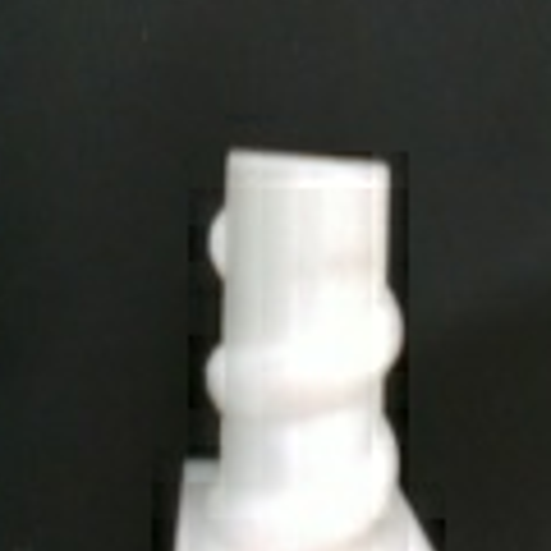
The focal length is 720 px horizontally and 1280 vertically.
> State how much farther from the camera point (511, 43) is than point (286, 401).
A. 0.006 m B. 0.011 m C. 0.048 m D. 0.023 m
D
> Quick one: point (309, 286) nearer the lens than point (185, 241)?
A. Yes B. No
A
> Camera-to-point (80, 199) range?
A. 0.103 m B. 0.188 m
A
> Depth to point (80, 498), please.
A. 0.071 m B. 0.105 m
B
